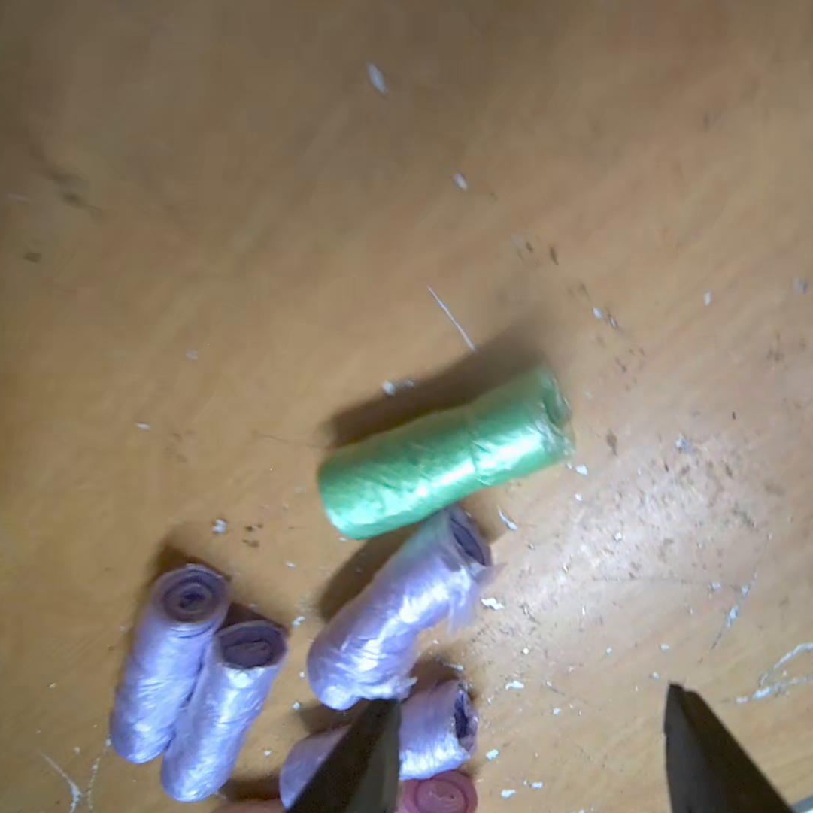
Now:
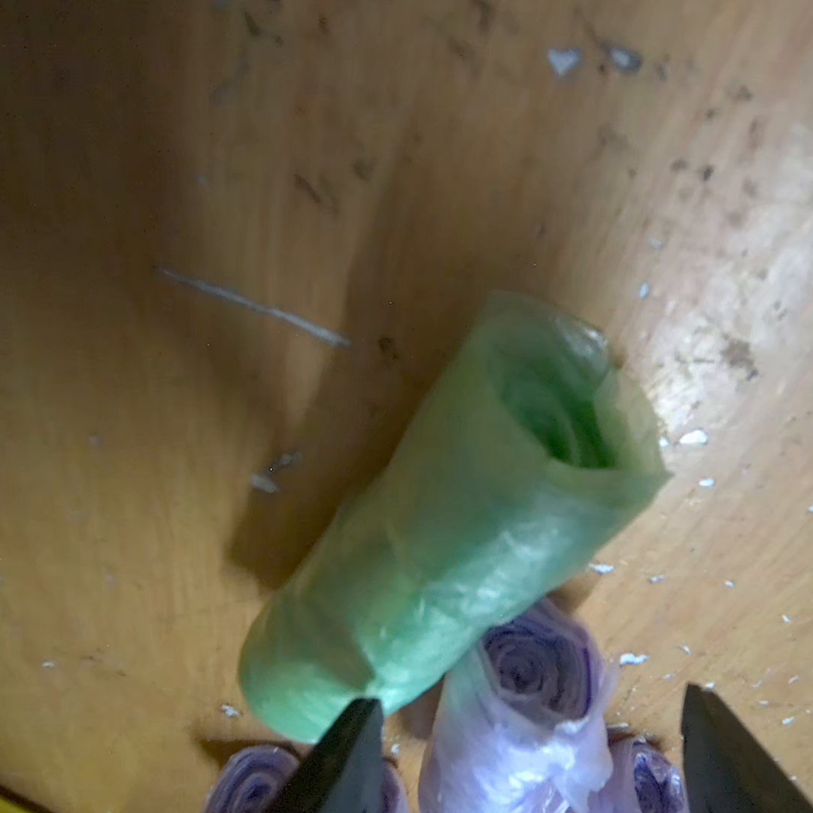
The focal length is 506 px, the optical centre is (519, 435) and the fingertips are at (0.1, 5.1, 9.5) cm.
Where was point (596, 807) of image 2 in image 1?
[423, 706]
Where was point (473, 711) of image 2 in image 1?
[430, 545]
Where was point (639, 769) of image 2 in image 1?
[457, 702]
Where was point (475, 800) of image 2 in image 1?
[388, 613]
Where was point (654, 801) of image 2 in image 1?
[460, 723]
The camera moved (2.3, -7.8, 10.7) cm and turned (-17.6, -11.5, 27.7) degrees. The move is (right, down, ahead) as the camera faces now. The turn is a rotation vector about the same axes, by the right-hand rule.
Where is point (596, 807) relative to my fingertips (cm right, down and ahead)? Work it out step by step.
Same point in image 1: (423, 706)
Lens distortion: small
With the camera's turn undone = (423, 706) rotated by (17.6, 11.5, -27.7) degrees = (615, 524)
Disparity in y = 524 - 807 = -283 px
Pixels from centre = 524 - 435 = 89 px
Depth = (focal length × move down - pixels from centre × move ahead) / disparity = (506 × (-7.8) - 89 × 10.7) / (-283) = (-3946.8 - 952.3) / (-283) = -4899.1 / (-283) = 17.3 cm
Right of the camera ≈ 2.6 cm
Down from the camera ≈ 11.9 cm
From the fingertips = (right, down, depth) - fingertips = (2.6, 11.9, 17.3) - (0.1, 5.1, 9.5) = (2.5, 6.8, 7.8) cm
Between the fingers? no
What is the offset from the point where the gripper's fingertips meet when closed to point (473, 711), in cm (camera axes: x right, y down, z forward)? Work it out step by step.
Same point in image 1: (430, 545)
Lens distortion: small
With the camera's turn undone = (430, 545) rotated by (17.6, 11.5, -27.7) degrees = (553, 397)
Disparity in y = 397 - 711 = -314 px
Pixels from centre = 397 - 435 = -38 px
Depth = (focal length × move down - pixels from centre × move ahead) / disparity = (506 × (-7.8) - (-38) × 10.7) / (-314) = (-3946.8 - (-406.6)) / (-314) = -3540.2 / (-314) = 11.3 cm
Right of the camera ≈ -1.0 cm
Down from the camera ≈ 5.8 cm
From the fingertips = (right, down, depth) - fingertips = (-1.0, 5.8, 11.3) - (0.1, 5.1, 9.5) = (-1.1, 0.7, 1.8) cm
Between the fingers? maybe
